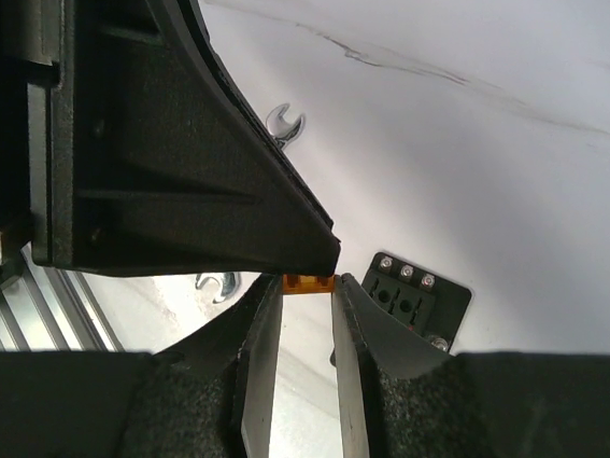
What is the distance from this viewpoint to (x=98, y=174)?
0.105m

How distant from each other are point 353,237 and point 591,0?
243mm

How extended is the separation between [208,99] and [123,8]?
0.083ft

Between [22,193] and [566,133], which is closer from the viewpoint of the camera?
[22,193]

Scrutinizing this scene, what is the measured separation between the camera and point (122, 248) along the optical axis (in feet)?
0.381

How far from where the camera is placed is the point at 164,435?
0.147ft

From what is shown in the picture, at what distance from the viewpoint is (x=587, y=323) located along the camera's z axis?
26.7 centimetres

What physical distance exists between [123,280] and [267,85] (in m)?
0.192

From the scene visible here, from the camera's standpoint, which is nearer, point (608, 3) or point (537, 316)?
point (537, 316)

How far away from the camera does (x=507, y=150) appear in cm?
29.4

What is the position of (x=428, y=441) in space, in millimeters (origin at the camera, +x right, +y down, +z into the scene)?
(14, 23, 46)

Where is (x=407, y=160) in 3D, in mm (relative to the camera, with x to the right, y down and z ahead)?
(75, -50, 306)

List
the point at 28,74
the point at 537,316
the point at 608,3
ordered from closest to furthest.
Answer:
the point at 28,74
the point at 537,316
the point at 608,3

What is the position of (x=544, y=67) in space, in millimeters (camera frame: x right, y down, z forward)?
(173, -116, 297)

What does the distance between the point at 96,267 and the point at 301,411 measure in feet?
0.728

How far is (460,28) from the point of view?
31.4 centimetres

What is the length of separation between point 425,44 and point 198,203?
10.62 inches

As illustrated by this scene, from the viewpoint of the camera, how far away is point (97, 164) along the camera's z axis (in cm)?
10.4

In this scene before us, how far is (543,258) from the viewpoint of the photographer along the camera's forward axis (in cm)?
27.8

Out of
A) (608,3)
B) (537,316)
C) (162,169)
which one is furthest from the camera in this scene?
(608,3)

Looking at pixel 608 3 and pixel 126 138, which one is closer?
pixel 126 138

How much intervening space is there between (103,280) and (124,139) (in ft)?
0.883

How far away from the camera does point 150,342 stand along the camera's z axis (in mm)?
322
